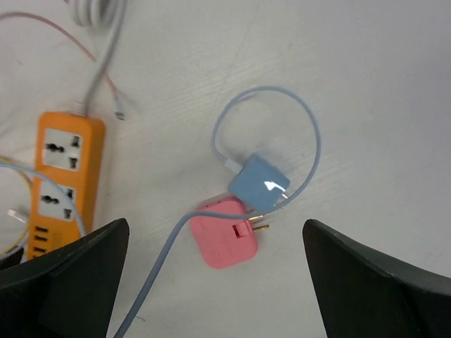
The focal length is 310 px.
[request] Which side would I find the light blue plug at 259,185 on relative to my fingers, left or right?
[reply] It's right for the light blue plug at 259,185.
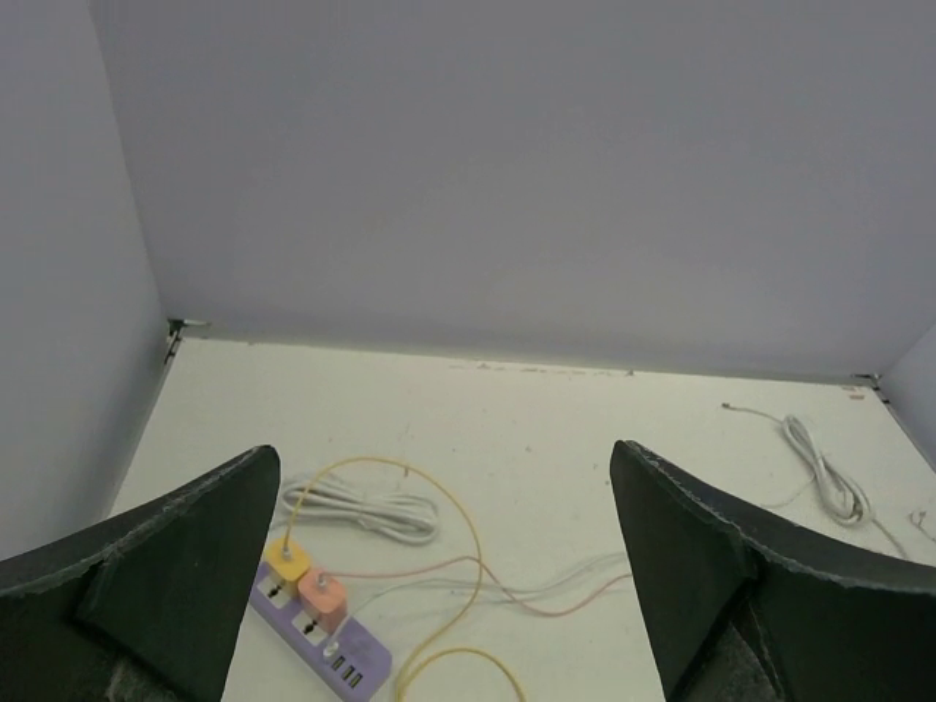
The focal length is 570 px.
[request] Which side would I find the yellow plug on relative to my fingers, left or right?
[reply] It's left for the yellow plug.
